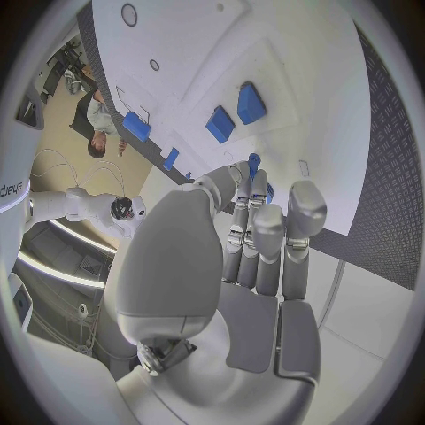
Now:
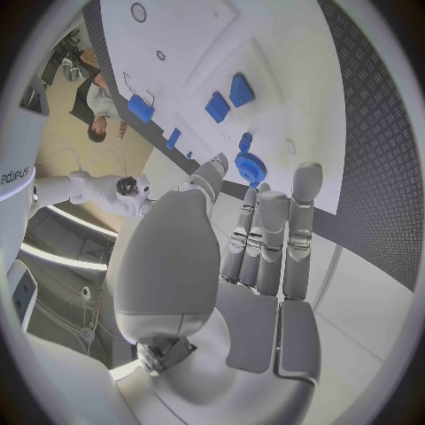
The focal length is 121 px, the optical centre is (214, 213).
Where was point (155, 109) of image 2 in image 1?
[151, 127]
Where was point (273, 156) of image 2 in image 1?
[282, 178]
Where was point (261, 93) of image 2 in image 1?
[274, 106]
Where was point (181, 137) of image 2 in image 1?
[180, 157]
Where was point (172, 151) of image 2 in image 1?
[170, 171]
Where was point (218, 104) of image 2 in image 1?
[221, 120]
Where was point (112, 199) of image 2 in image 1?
[107, 221]
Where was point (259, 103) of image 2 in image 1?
[271, 118]
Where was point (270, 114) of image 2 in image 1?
[282, 132]
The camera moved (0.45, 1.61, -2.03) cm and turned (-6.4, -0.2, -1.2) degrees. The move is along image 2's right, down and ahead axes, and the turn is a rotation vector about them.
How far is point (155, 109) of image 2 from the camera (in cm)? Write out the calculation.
Same point in image 1: (151, 127)
Lens distortion: too large to triangulate
Depth by eye ≈ 22.4 cm
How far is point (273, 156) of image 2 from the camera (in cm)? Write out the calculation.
Same point in image 1: (282, 178)
Lens distortion: too large to triangulate
Depth by eye ≈ 15.2 cm
